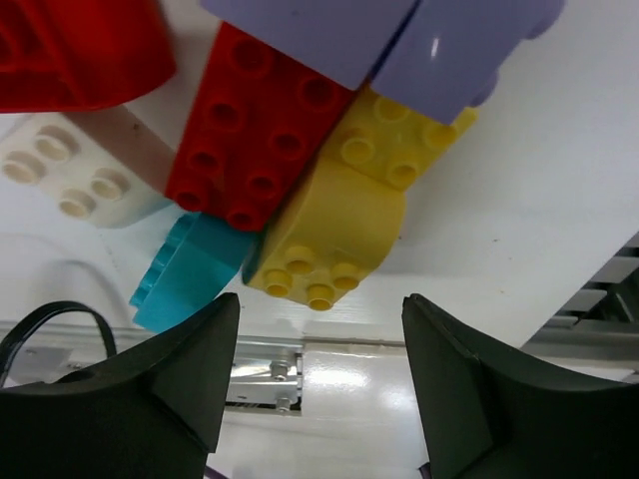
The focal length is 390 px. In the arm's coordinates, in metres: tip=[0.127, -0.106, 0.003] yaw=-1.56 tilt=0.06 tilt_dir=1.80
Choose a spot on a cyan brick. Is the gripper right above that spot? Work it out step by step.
Cyan brick: pixel (190, 271)
Going straight down, the gripper lands at: (323, 251)
Error right in the image ≈ -0.041 m
Error up in the image ≈ 0.024 m, after correcting for the viewing angle (in raw pixels, the point is below the landing spot)
Image right, in the arm's axes = (cos(yaw), sin(yaw)) = (cos(-1.56), sin(-1.56)) = (0.011, -1.000)
Image up, in the arm's axes = (-sin(yaw), cos(yaw)) = (1.000, 0.011)
Move = error right · image right + error up · image up = -0.041 · (0.011, -1.000) + 0.024 · (1.000, 0.011) = (0.024, 0.041) m
Goal = tip + move = (0.127, -0.106) + (0.024, 0.041) = (0.151, -0.065) m
Distance to move = √(0.024² + 0.041²) = 0.048 m
Lined up (within 0.02 m)? 0.048 ≥ 0.02, so no
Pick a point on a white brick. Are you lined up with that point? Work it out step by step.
White brick: pixel (70, 170)
Going straight down, the gripper lands at: (323, 251)
Error right in the image ≈ -0.071 m
Error up in the image ≈ 0.055 m
Image right, in the arm's axes = (cos(yaw), sin(yaw)) = (cos(-1.56), sin(-1.56)) = (0.011, -1.000)
Image up, in the arm's axes = (-sin(yaw), cos(yaw)) = (1.000, 0.011)
Move = error right · image right + error up · image up = -0.071 · (0.011, -1.000) + 0.055 · (1.000, 0.011) = (0.054, 0.072) m
Goal = tip + move = (0.127, -0.106) + (0.054, 0.072) = (0.181, -0.034) m
Distance to move = √(0.054² + 0.072²) = 0.090 m
Lined up (within 0.02 m)? 0.090 ≥ 0.02, so no
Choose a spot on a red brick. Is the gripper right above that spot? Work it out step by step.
Red brick: pixel (255, 130)
Going straight down, the gripper lands at: (323, 251)
Error right in the image ≈ -0.015 m
Error up in the image ≈ 0.071 m
Image right, in the arm's axes = (cos(yaw), sin(yaw)) = (cos(-1.56), sin(-1.56)) = (0.011, -1.000)
Image up, in the arm's axes = (-sin(yaw), cos(yaw)) = (1.000, 0.011)
Move = error right · image right + error up · image up = -0.015 · (0.011, -1.000) + 0.071 · (1.000, 0.011) = (0.071, 0.016) m
Goal = tip + move = (0.127, -0.106) + (0.071, 0.016) = (0.198, -0.090) m
Distance to move = √(0.071² + 0.016²) = 0.073 m
Lined up (within 0.02 m)? 0.073 ≥ 0.02, so no
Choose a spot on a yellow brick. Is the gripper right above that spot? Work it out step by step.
Yellow brick: pixel (334, 225)
Going straight down, the gripper lands at: (323, 251)
Error right in the image ≈ 0.006 m
Error up in the image ≈ 0.048 m
Image right, in the arm's axes = (cos(yaw), sin(yaw)) = (cos(-1.56), sin(-1.56)) = (0.011, -1.000)
Image up, in the arm's axes = (-sin(yaw), cos(yaw)) = (1.000, 0.011)
Move = error right · image right + error up · image up = 0.006 · (0.011, -1.000) + 0.048 · (1.000, 0.011) = (0.048, -0.005) m
Goal = tip + move = (0.127, -0.106) + (0.048, -0.005) = (0.175, -0.111) m
Distance to move = √(0.048² + (-0.005)²) = 0.048 m
Lined up (within 0.02 m)? 0.048 ≥ 0.02, so no
